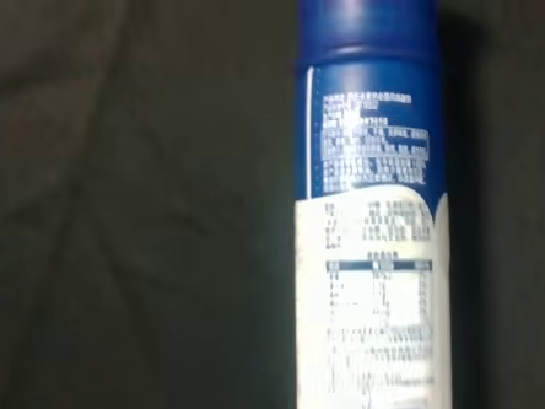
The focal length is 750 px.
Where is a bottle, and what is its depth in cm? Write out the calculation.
Position in the image: (374, 319)
Opposite edges: (295, 269), (449, 267)
Size in the image = √((449 − 295)² + (269 − 267)²) = 154 px
True size ≈ 4.8 cm
Distance from the camera = focal length × true size ÷ size in the image = 750 × 4.8 ÷ 154 = 23.4 cm
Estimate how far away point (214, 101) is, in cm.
27.1
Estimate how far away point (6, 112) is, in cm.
27.4
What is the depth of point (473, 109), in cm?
26.3
